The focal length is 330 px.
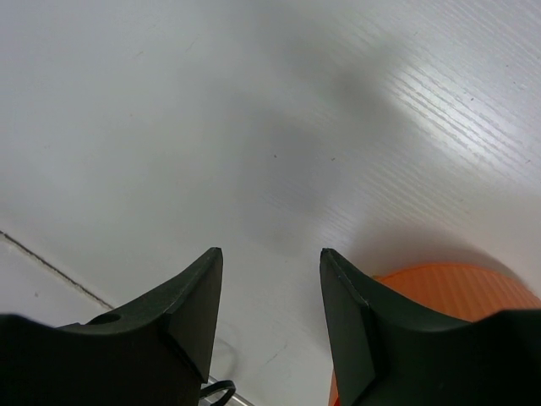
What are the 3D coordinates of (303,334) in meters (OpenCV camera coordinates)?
(0.023, 0.111, 0.290)

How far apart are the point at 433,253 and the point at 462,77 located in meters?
0.116

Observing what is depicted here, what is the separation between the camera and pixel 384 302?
84mm

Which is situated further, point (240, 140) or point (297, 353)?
point (297, 353)

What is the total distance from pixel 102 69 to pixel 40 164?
4.50 inches

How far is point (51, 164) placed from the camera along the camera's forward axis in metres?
0.292

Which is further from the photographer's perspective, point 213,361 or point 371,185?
point 213,361

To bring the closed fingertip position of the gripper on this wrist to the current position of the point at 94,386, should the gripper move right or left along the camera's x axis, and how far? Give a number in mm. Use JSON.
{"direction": "left", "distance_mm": 25}

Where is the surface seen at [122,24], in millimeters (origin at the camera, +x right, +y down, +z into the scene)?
(-108, -129, 231)

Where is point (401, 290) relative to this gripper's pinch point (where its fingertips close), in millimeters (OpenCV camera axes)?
(79, 29, 53)

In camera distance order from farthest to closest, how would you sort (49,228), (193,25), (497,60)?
(49,228) > (193,25) > (497,60)

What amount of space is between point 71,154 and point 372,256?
0.862 feet

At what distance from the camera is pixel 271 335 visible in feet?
0.982

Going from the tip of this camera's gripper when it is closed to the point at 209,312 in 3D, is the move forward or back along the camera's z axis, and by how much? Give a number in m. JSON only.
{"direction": "back", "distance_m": 0.032}

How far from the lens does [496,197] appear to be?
211mm

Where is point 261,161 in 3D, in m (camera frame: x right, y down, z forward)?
(-0.011, -0.033, 0.242)

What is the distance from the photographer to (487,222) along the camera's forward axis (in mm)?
218

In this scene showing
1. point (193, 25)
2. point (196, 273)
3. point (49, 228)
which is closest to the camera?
point (196, 273)

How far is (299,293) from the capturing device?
275 millimetres

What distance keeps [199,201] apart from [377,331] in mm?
218

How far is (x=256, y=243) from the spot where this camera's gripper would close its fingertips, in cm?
12.0

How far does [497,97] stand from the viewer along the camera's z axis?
0.192 meters

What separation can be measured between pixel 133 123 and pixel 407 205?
8.38 inches

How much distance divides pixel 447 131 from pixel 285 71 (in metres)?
0.109

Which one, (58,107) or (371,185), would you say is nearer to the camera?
(371,185)

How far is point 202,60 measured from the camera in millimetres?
227

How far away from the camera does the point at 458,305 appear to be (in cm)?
17.6
